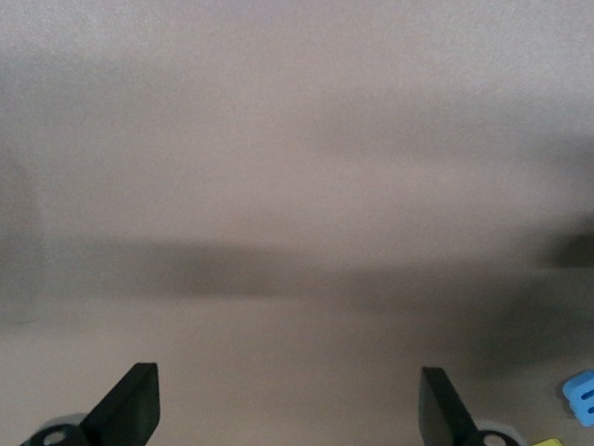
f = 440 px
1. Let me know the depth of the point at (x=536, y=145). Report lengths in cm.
22.8 centimetres
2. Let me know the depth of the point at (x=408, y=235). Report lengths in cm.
24.3 centimetres
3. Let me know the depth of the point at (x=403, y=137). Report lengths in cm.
22.5 centimetres
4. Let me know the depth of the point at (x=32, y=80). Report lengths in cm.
21.3 centimetres
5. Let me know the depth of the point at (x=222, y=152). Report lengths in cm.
22.6 centimetres
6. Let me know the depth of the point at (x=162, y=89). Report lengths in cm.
21.5 centimetres
